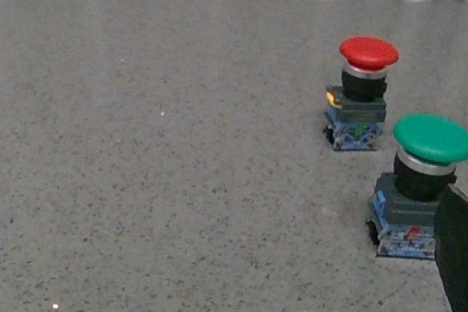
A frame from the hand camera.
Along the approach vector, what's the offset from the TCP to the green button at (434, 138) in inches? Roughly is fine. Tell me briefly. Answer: Around 6 inches to go.
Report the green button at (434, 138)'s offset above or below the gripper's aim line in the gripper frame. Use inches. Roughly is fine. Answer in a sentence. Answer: It's 3 inches down in the gripper's frame.
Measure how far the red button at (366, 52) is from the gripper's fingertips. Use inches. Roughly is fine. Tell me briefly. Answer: Approximately 11 inches.
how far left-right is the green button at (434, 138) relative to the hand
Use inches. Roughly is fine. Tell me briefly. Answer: 5 inches to the right.
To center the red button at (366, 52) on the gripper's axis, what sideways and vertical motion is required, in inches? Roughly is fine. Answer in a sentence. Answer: It's 5 inches to the right and 3 inches down in the gripper's frame.
